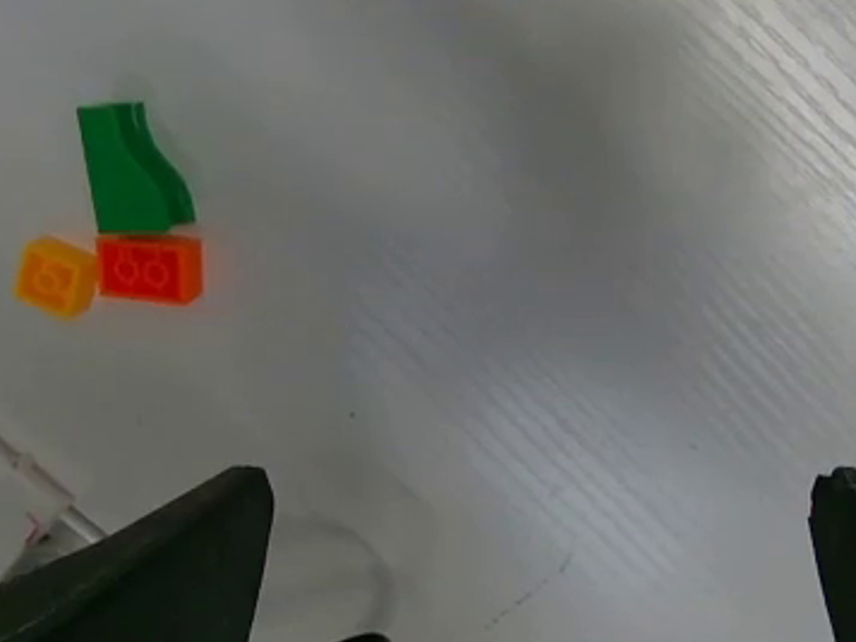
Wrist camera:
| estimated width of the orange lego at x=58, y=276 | 0.8 inches |
